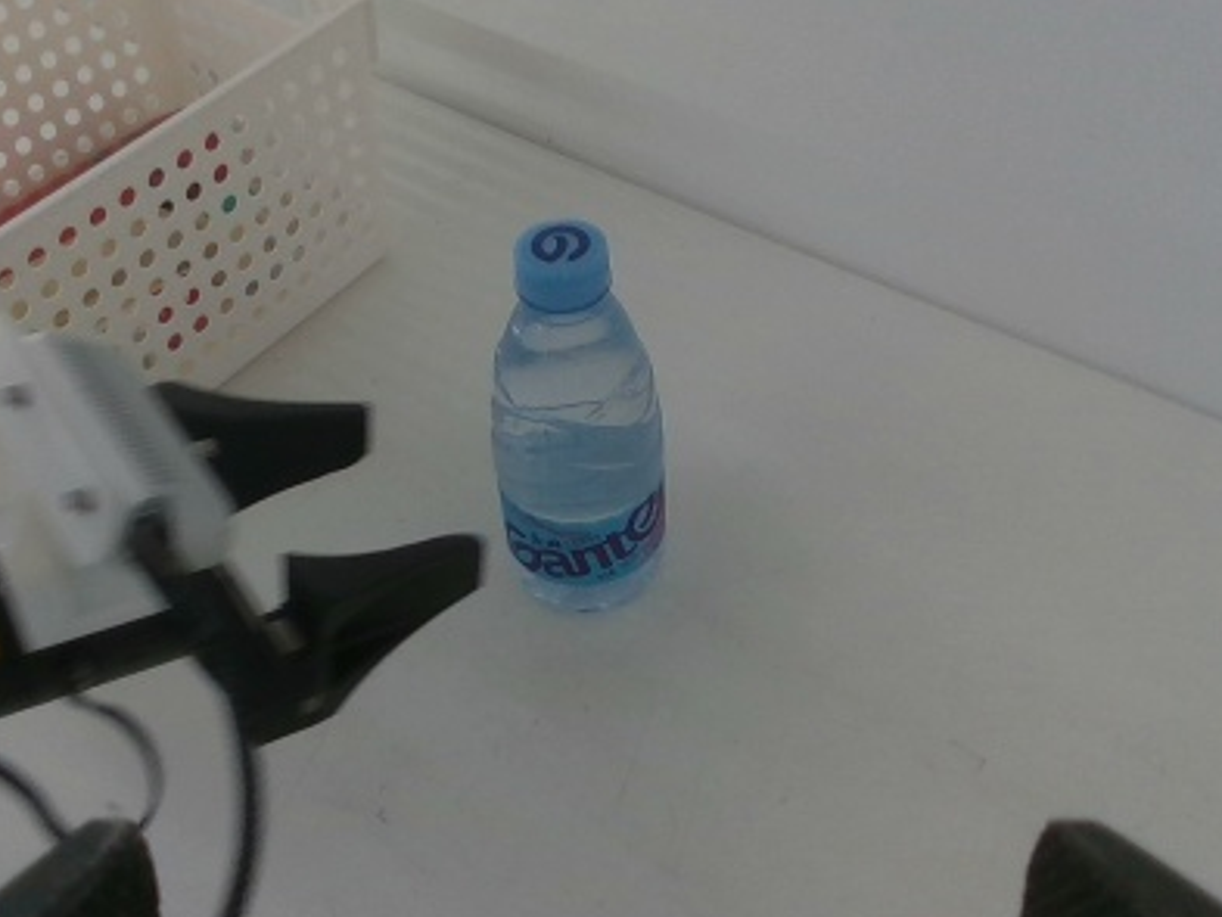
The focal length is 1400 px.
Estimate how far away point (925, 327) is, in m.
0.66
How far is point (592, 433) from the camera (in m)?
0.49
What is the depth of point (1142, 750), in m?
0.51
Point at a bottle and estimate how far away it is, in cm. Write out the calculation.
Location: (583, 427)
Opposite edges: (492, 416), (660, 416)
Size in the image = 660 − 492 = 168 px
Actual size ≈ 6.1 cm
Depth = focal length × actual size ÷ size in the image = 1400 × 6.1 ÷ 168 = 50.8 cm
